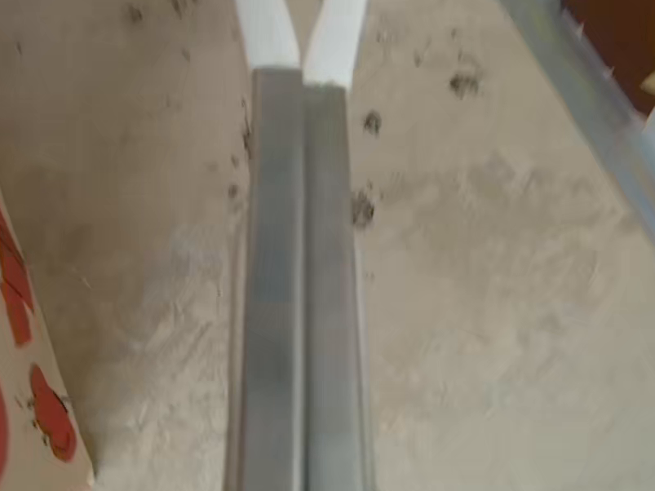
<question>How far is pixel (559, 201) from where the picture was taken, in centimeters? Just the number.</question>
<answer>30.2</answer>
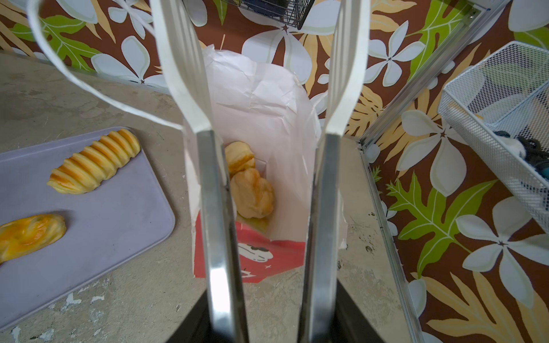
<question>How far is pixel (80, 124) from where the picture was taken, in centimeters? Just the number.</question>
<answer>41.2</answer>
